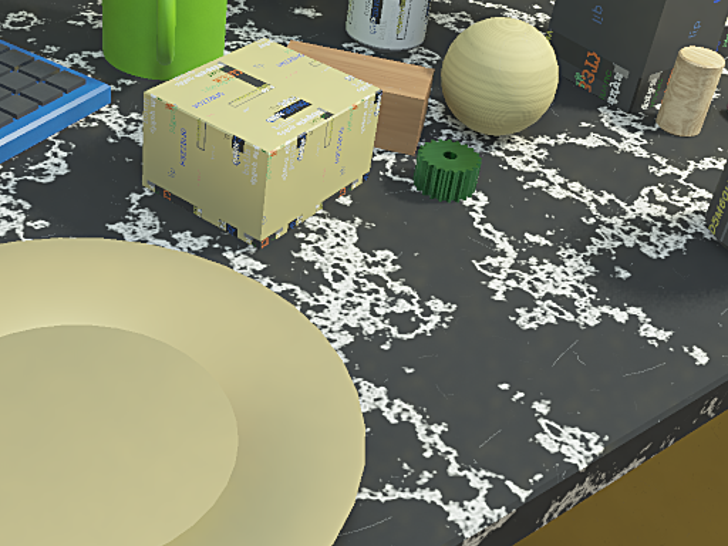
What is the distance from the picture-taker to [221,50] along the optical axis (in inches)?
26.34

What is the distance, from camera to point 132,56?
643 mm

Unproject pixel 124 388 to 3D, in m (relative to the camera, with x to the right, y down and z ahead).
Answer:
(-0.096, 0.046, 0.433)

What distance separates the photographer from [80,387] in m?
0.430

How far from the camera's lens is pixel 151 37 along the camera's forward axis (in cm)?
63.3

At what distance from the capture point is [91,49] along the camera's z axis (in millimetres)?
670

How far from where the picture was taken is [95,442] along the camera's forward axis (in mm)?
408

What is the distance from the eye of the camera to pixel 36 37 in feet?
2.206

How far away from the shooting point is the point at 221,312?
468 millimetres

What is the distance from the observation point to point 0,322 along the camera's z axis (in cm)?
45.1

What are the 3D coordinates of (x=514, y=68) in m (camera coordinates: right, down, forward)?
(0.082, -0.111, 0.602)

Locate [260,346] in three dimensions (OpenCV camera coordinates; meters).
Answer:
(-0.043, 0.031, 0.454)
